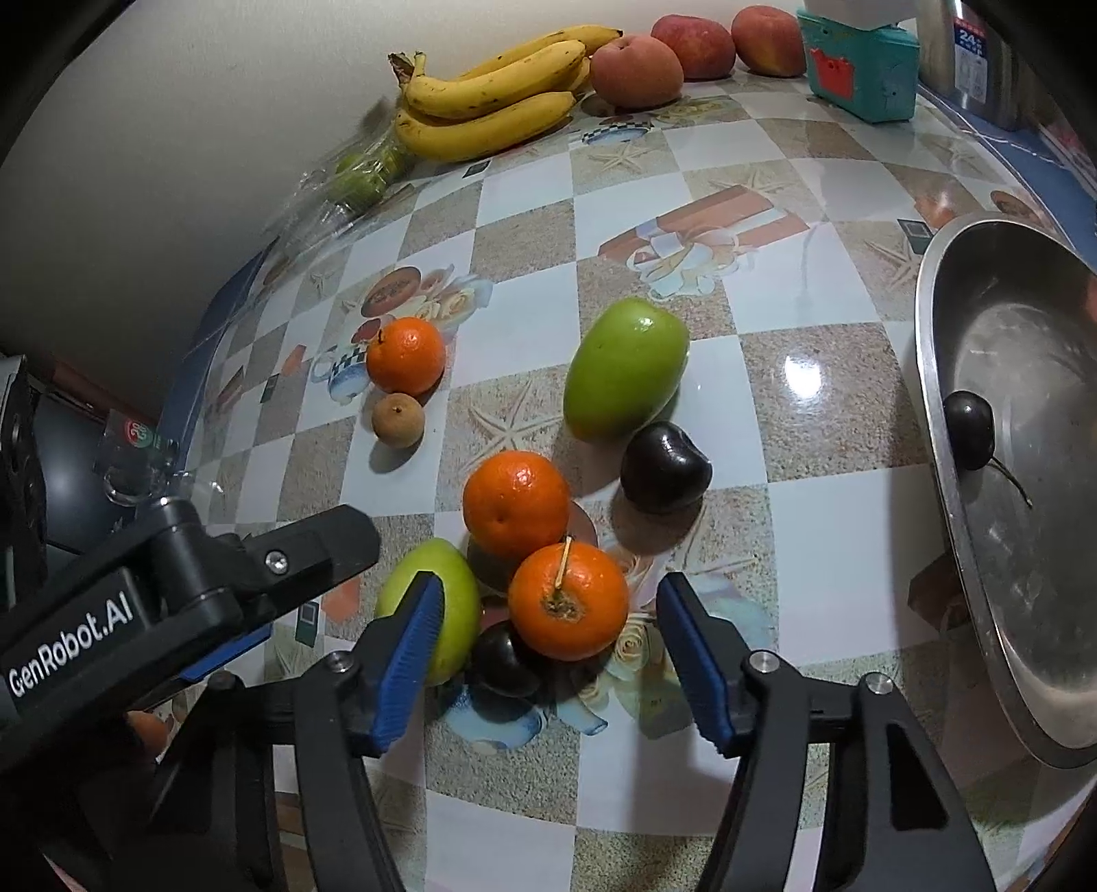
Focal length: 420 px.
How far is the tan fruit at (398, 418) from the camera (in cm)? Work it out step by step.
Actual size ≈ 2.5 cm
Opposite edges: (398, 393), (398, 448)
Size in pixels = 448 - 393 = 55 px
Distance = focal length * actual size / size in pixels = 420 * 2.5 / 55 = 19.1 cm
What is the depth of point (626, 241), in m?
0.184
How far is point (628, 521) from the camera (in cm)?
14.5
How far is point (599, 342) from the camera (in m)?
0.131
